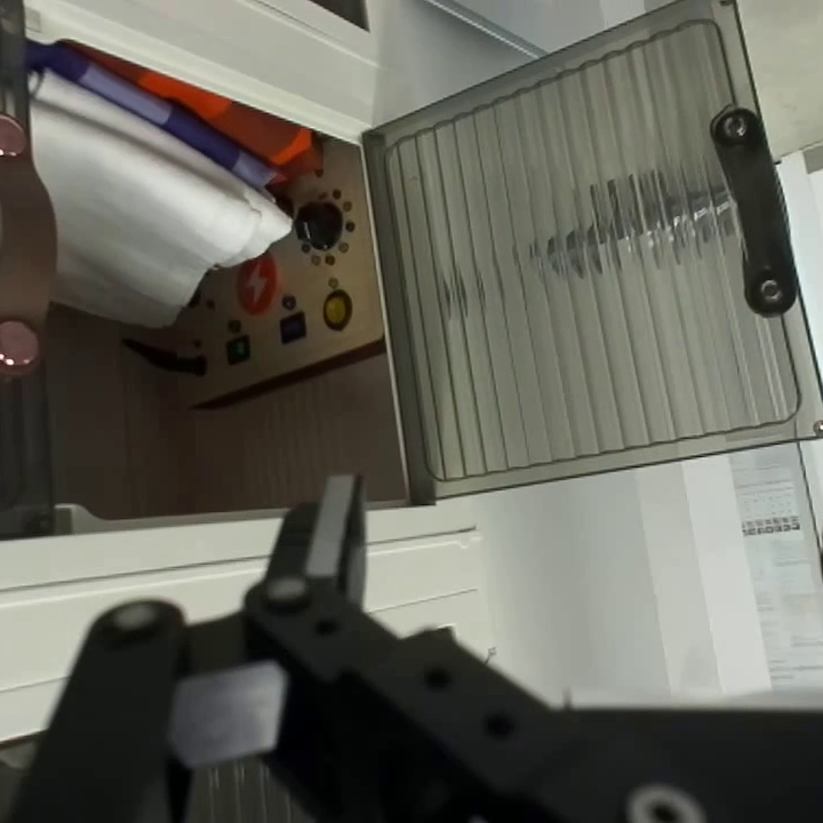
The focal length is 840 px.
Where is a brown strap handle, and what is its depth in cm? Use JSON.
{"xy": [32, 245], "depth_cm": 28.7}
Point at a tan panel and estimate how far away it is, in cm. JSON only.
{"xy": [279, 359], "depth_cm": 51.0}
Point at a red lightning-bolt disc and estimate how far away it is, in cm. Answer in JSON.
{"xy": [257, 286], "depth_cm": 51.5}
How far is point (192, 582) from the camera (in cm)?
31.5
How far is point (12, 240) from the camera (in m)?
0.285
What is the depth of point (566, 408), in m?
0.401
